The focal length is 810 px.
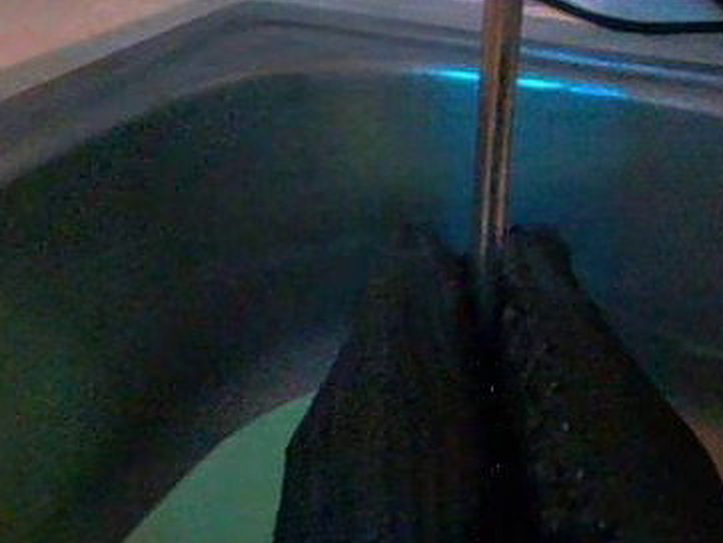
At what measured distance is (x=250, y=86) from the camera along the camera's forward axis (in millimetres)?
328

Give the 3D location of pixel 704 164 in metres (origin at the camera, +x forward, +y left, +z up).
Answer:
(0.317, -0.141, 0.044)

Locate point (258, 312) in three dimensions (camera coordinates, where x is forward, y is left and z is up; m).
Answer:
(0.358, 0.045, -0.017)

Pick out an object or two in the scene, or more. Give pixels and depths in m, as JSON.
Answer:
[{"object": "thin metal utensil", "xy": [504, 2], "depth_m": 0.082}]

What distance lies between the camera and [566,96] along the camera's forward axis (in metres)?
0.327

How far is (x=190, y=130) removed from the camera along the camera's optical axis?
0.310m

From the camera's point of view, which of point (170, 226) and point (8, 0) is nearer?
point (170, 226)

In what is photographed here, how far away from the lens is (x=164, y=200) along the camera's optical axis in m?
0.305

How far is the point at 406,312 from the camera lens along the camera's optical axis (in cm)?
7.7

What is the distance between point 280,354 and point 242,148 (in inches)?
3.81

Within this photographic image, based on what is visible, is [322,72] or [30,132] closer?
[30,132]

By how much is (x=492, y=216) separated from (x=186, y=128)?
0.241 meters

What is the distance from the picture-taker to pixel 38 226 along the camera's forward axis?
25.5 centimetres

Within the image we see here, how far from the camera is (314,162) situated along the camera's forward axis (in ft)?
1.141

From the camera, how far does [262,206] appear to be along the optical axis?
1.120ft

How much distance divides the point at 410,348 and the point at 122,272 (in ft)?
0.784

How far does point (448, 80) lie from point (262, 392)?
0.160 meters
